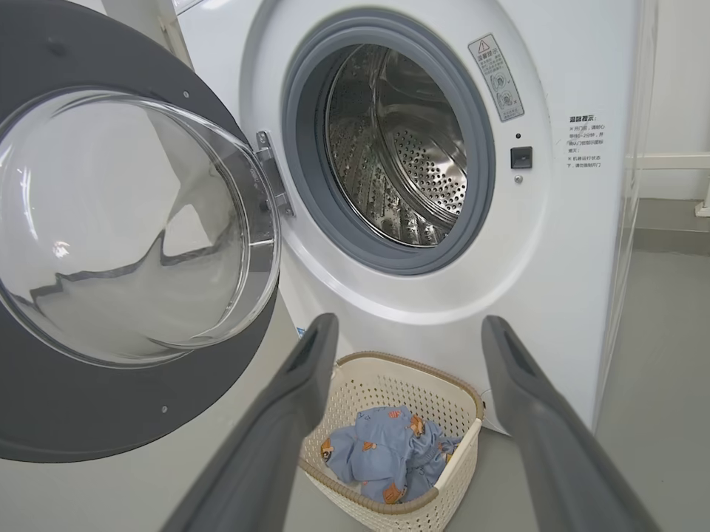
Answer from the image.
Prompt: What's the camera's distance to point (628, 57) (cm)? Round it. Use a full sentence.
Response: Along the camera's viewing axis, point (628, 57) is 25 centimetres out.

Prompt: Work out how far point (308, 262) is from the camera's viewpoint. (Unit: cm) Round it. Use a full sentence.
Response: The distance from the camera to point (308, 262) is 63 centimetres.

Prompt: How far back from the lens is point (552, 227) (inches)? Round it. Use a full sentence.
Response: From the viewpoint of this photo, point (552, 227) is 13 inches away.

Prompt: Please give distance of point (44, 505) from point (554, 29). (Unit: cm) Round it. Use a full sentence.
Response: The vector from point (44, 505) to point (554, 29) has a length of 102 centimetres.

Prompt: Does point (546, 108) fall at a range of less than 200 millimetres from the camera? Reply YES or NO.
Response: NO

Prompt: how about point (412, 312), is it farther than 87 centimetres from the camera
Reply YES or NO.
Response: NO

